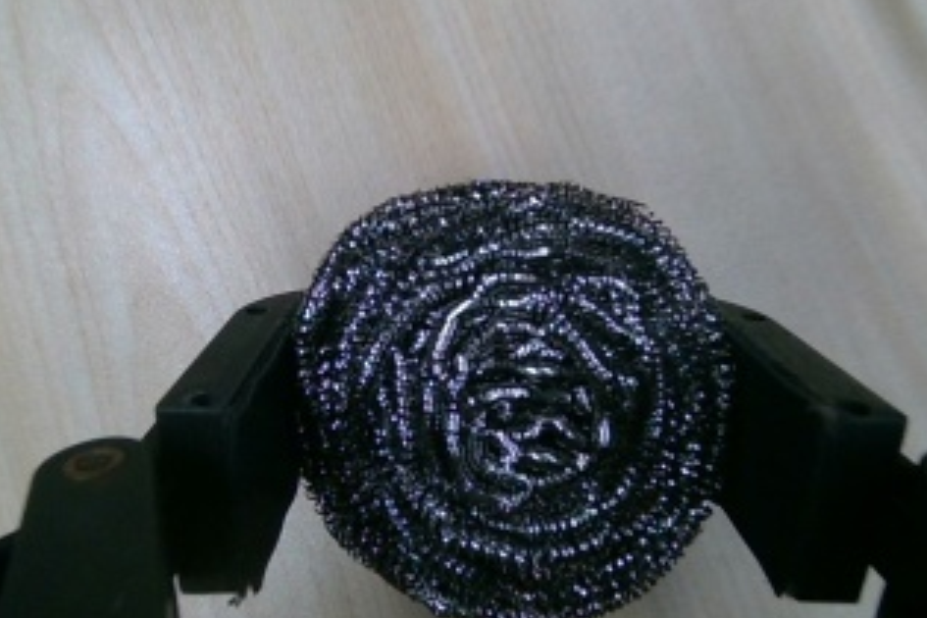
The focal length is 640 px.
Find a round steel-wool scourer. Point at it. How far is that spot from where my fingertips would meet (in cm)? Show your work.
Where the fingertips would meet: at (482, 325), depth ~ 11.2 cm
Round steel-wool scourer: at (516, 366), depth ~ 6.4 cm
Forward = object depth - fingertip depth = 6.4 - 11.2 = -4.8 cm
Right of the fingertips ~ 0.0 cm
Down from the fingertips ~ 0.1 cm
Total distance = sqrt(forward**2 + right**2 + down**2) = sqrt((-4.8)**2 + 0.0**2 + 0.1**2) = 4.8 cm
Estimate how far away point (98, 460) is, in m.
0.07
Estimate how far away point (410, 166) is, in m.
0.12
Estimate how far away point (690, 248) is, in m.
0.12
